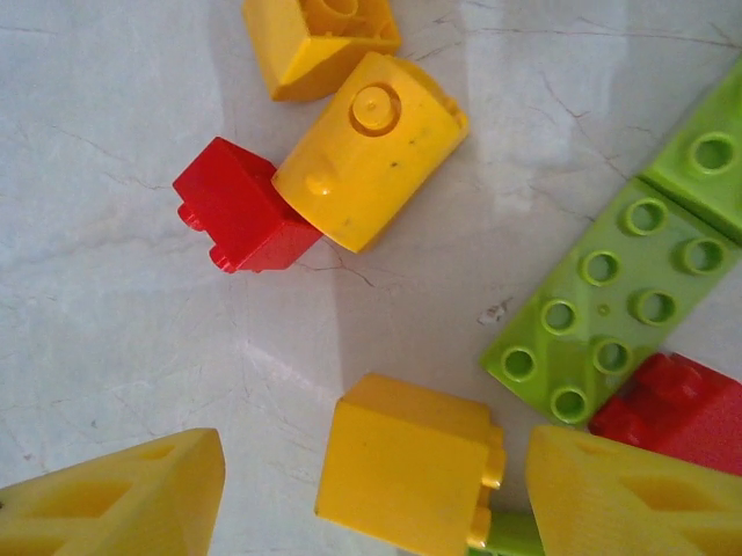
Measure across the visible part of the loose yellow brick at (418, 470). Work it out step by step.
Actual size: about 4.5 cm
Endpoints: (329, 445), (490, 491)
Apparent size = sqrt((490 - 329)^2 + (491 - 445)^2) = 167 px
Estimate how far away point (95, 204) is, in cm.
17.0
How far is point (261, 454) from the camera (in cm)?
15.5
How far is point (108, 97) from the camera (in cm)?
16.7
